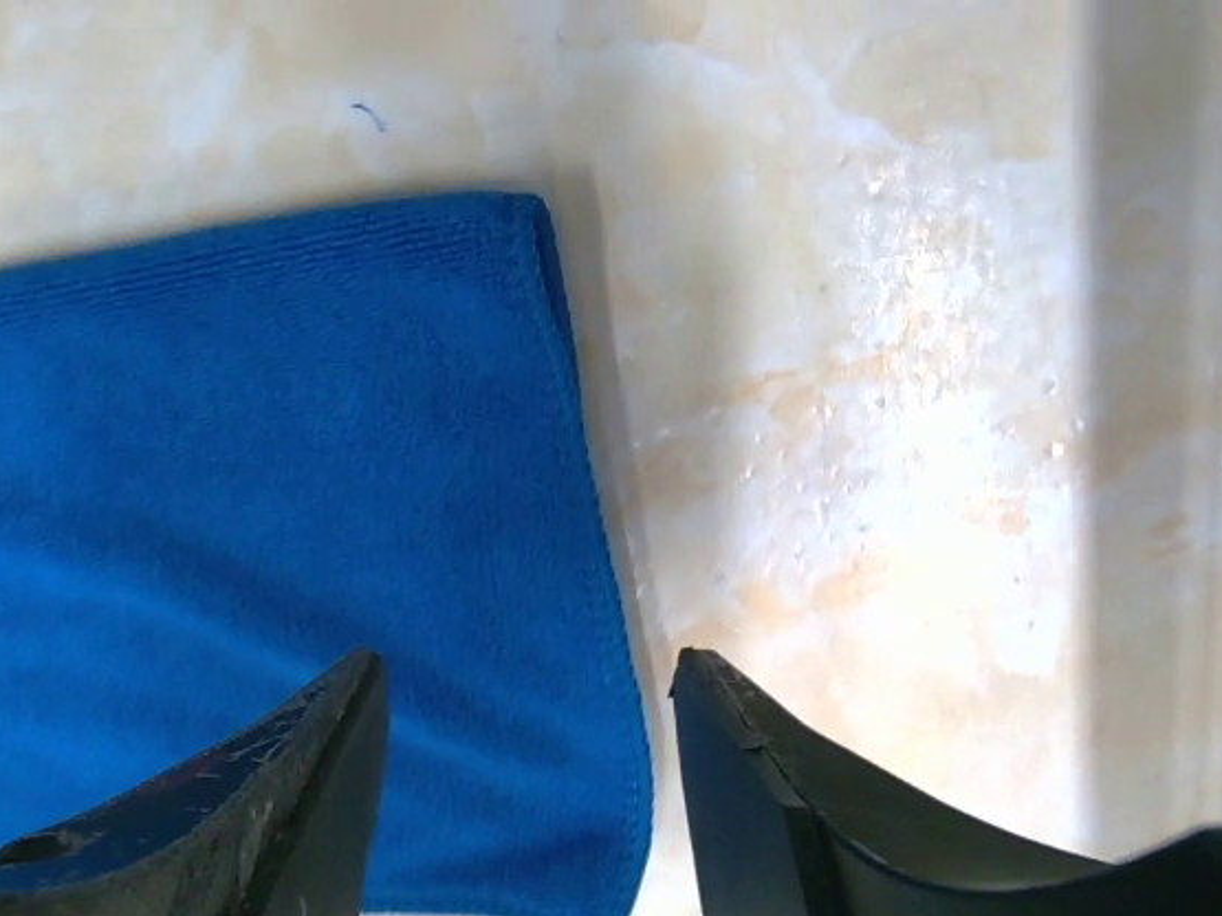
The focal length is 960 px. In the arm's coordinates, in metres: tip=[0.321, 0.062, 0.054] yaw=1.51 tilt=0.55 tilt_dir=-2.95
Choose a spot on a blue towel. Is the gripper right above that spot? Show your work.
Blue towel: at (42, 496)
Spot straight below the gripper: (567, 576)
Gap right in the image ≈ -0.109 m
Gap up in the image ≈ 0.011 m
Image right, in the arm's axes = (cos(yaw), sin(yaw)) = (cos(1.51), sin(1.51)) = (0.061, 0.998)
Image up, in the arm's axes = (-sin(yaw), cos(yaw)) = (-0.998, 0.061)
Move = gap right · image right + gap up · image up = -0.109 · (0.061, 0.998) + 0.011 · (-0.998, 0.061) = (-0.018, -0.108) m
Goal = tip + move = (0.321, 0.062) + (-0.018, -0.108) = (0.303, -0.046) m
Distance to move = √((-0.018)² + (-0.108)²) = 0.109 m
Lined up (within 0.02 m)? 0.109 ≥ 0.02, so no
